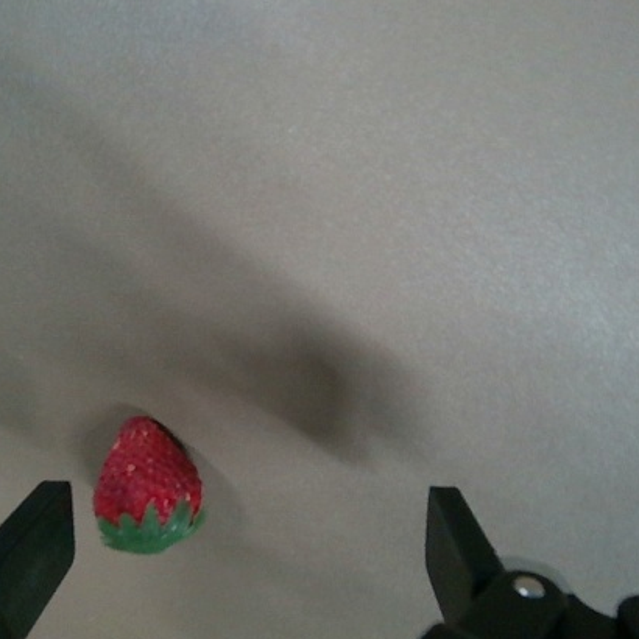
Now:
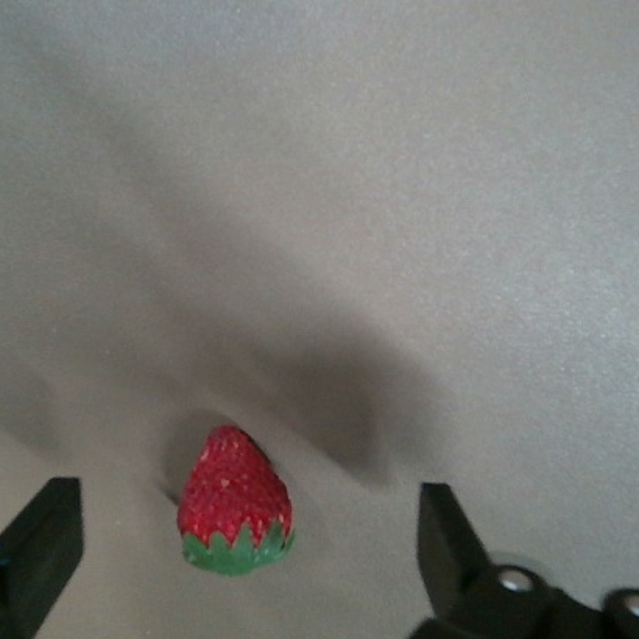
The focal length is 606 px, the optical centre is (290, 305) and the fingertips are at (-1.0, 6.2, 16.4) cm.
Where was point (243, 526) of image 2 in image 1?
[149, 506]
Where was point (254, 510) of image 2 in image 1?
[159, 491]
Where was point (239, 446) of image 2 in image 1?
[147, 434]
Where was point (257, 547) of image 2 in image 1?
[165, 525]
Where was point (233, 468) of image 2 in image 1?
[139, 454]
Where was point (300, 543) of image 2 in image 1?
[214, 519]
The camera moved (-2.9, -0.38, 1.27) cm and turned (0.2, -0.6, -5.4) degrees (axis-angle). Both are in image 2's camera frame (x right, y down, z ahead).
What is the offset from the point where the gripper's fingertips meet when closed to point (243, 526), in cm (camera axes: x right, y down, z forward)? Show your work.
Match in image 1: (149, 506)
Lens distortion: small
With the camera's turn undone = (149, 506) rotated by (-0.2, 0.6, 5.4) degrees = (137, 494)
Shift in x = 137 − 243 = -106 px
Pixels from centre = 137 − 290 = -153 px
Depth = (focal length × move right − pixels from centre × move ahead) ÷ shift = (606 × (-2.9) − (-153) × 1.27) ÷ (-106) = (-1757.4 − (-194.31)) ÷ (-106) = -1563.09 ÷ (-106) = 14.7 cm
Right of the camera = (x − centre x) × depth ÷ focal length = (243 − 290) × 14.7 ÷ 606 = -1.1 cm
Down from the camera = (y − centre y) × depth ÷ focal length = (526 − 305) × 14.7 ÷ 606 = 5.4 cm
From the fingertips = (right, down, depth) − fingertips = (-1.1, 5.4, 14.7) − (-1.0, 6.2, 16.4) = (-0.1, -0.8, -1.7) cm
Between the fingers? yes
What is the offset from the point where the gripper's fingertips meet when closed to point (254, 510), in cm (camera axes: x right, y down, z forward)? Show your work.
Match in image 1: (159, 491)
Lens distortion: small
With the camera's turn undone = (159, 491) rotated by (-0.2, 0.6, 5.4) degrees = (149, 480)
Shift in x = 149 − 254 = -105 px
Pixels from centre = 149 − 290 = -141 px
Depth = (focal length × move right − pixels from centre × move ahead) ÷ shift = (606 × (-2.9) − (-141) × 1.27) ÷ (-105) = (-1757.4 − (-179.07)) ÷ (-105) = -1578.33 ÷ (-105) = 15.0 cm
Right of the camera = (x − centre x) × depth ÷ focal length = (254 − 290) × 15.0 ÷ 606 = -0.9 cm
Down from the camera = (y − centre y) × depth ÷ focal length = (510 − 305) × 15.0 ÷ 606 = 5.1 cm
From the fingertips = (right, down, depth) − fingertips = (-0.9, 5.1, 15.0) − (-1.0, 6.2, 16.4) = (0.1, -1.1, -1.4) cm
Between the fingers? maybe
